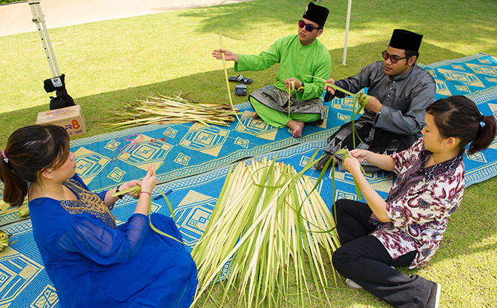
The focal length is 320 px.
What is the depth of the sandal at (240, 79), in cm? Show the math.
Endpoints: (228, 77), (252, 81)
Real span ≈ 37.8 cm
Span in pixels = sqrt((252 - 228)^2 + (81 - 77)^2) = 24 px
Distance from the camera = focal length * real span / span in pixels = 320 * 37.8 / 24 = 504.0 cm
